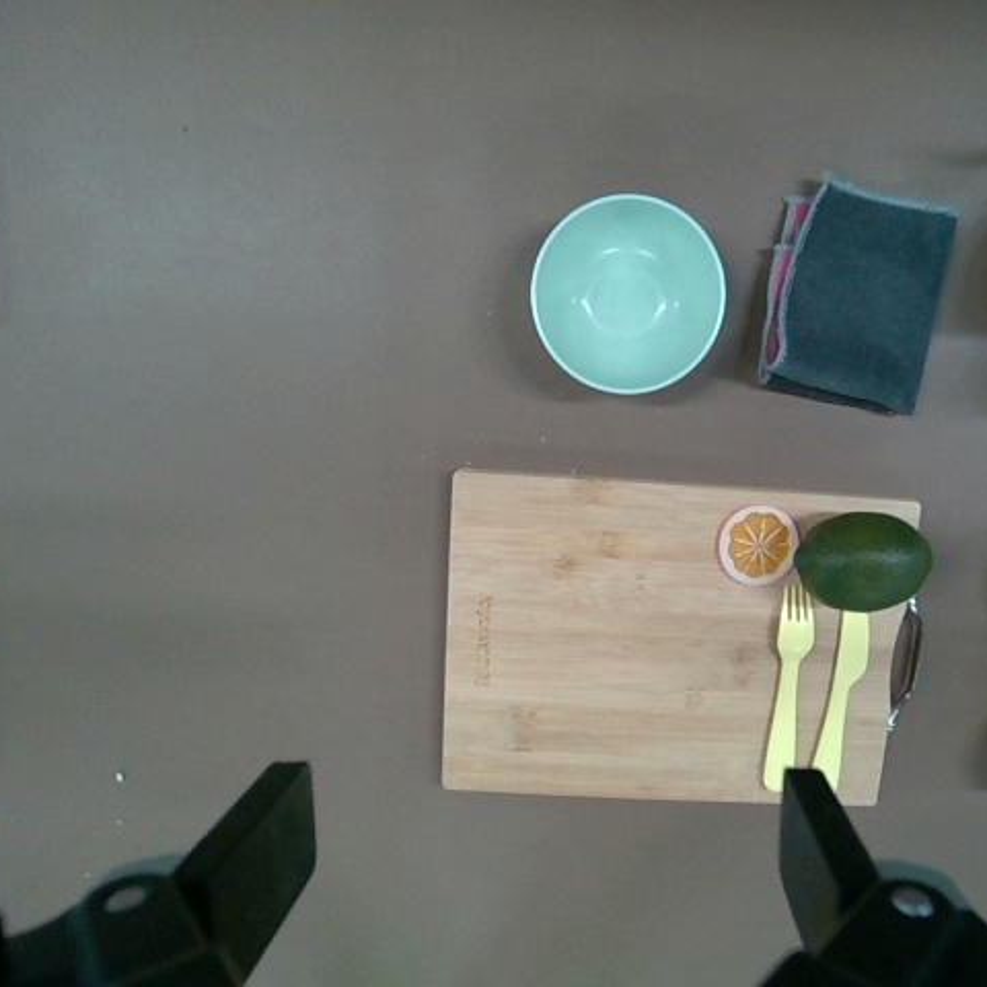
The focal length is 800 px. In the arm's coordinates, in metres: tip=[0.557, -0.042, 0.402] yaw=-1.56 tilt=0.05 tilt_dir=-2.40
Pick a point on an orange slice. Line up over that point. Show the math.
Orange slice: at (759, 535)
Spot straight below the gripper: (567, 496)
Offset right in the image ≈ 0.135 m
Offset up in the image ≈ -0.030 m
Image right, in the arm's axes = (cos(yaw), sin(yaw)) = (cos(-1.56), sin(-1.56)) = (0.011, -1.000)
Image up, in the arm's axes = (-sin(yaw), cos(yaw)) = (1.000, 0.011)
Move = offset right · image right + offset up · image up = 0.135 · (0.011, -1.000) + (-0.030) · (1.000, 0.011) = (-0.029, -0.135) m
New position = tip + move = (0.557, -0.042) + (-0.029, -0.135) = (0.528, -0.177) m
Length of the move = √((-0.029)² + (-0.135)²) = 0.138 m
Lined up before the move (within 0.02 m)? 0.138 ≥ 0.02, so no
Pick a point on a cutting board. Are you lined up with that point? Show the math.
Cutting board: at (613, 667)
Spot straight below the gripper: (567, 496)
Offset right in the image ≈ 0.031 m
Offset up in the image ≈ -0.126 m
Image right, in the arm's axes = (cos(yaw), sin(yaw)) = (cos(-1.56), sin(-1.56)) = (0.011, -1.000)
Image up, in the arm's axes = (-sin(yaw), cos(yaw)) = (1.000, 0.011)
Move = offset right · image right + offset up · image up = 0.031 · (0.011, -1.000) + (-0.126) · (1.000, 0.011) = (-0.126, -0.032) m
New position = tip + move = (0.557, -0.042) + (-0.126, -0.032) = (0.431, -0.074) m
Length of the move = √((-0.126)² + (-0.032)²) = 0.130 m
Lined up (within 0.02 m)? 0.130 ≥ 0.02, so no
